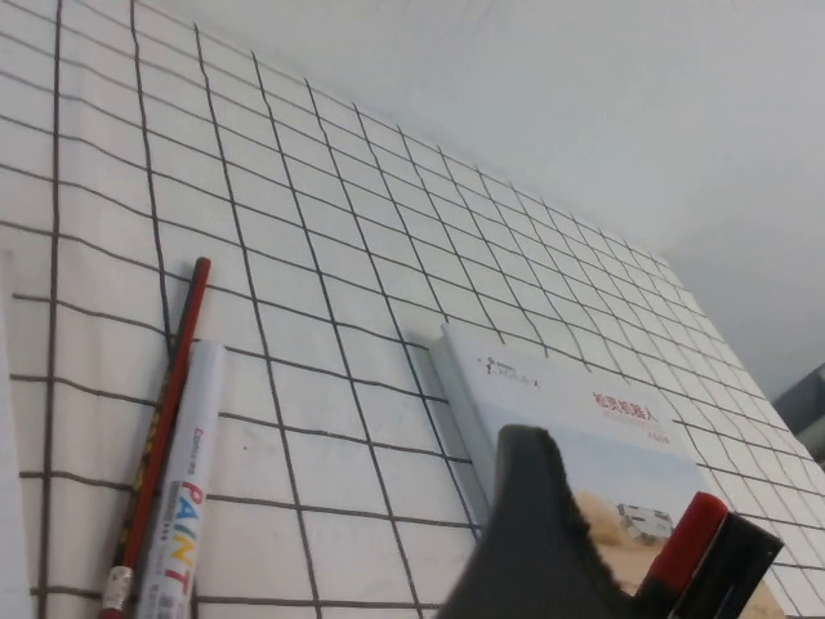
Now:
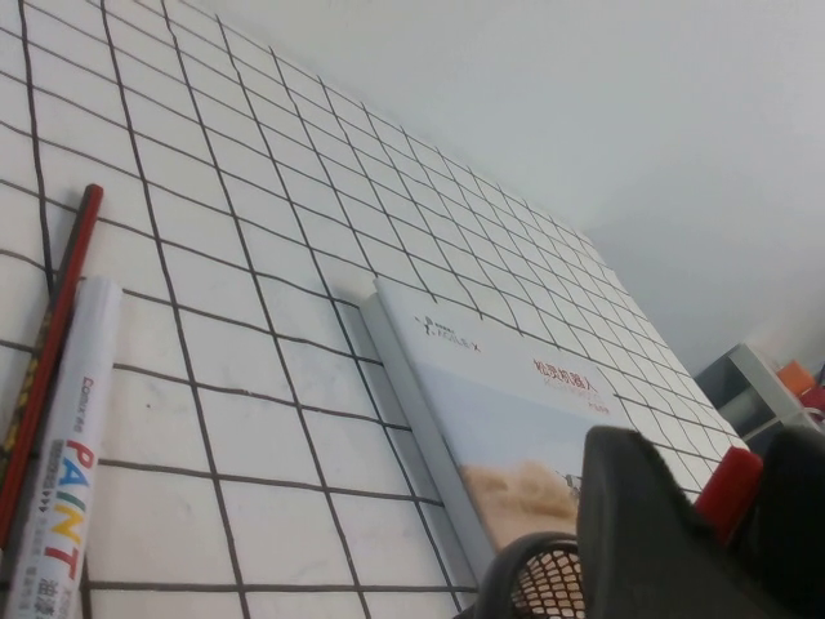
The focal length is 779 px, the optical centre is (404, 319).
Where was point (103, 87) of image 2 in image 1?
[209, 164]
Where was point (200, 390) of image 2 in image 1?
[287, 432]
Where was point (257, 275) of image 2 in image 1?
[337, 325]
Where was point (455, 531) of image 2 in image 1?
hidden
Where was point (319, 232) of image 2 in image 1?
[394, 280]
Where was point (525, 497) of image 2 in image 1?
hidden
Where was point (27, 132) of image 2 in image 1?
[149, 214]
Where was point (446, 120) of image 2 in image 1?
[520, 156]
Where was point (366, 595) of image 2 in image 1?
[424, 611]
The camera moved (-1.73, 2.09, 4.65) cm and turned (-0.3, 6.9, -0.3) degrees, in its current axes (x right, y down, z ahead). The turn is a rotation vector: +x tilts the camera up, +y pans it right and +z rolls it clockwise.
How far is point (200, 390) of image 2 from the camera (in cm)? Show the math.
Match in image 1: (287, 432)
Lens distortion: small
Corrected for the turn = (287, 432) rotated by (0.3, -6.9, 0.3) degrees = (188, 430)
Shift in y = 430 - 390 = 40 px
Pixels from centre = 430 - 319 = 111 px
Depth = (focal length · move down - pixels from centre · move ahead) / shift = (779 · 2.09 - 111 · 4.65) / 40 = (1628.11 - 516.15) / 40 = 1111.96 / 40 = 27.8 cm
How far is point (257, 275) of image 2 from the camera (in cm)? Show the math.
Match in image 1: (337, 325)
Lens distortion: small
Corrected for the turn = (337, 325) rotated by (0.3, -6.9, 0.3) degrees = (241, 320)
Shift in y = 320 - 275 = 45 px
Pixels from centre = 320 - 319 = 1 px
Depth = (focal length · move down - pixels from centre · move ahead) / shift = (779 · 2.09 - 1 · 4.65) / 45 = (1628.11 - 4.65) / 45 = 1623.46 / 45 = 36.1 cm
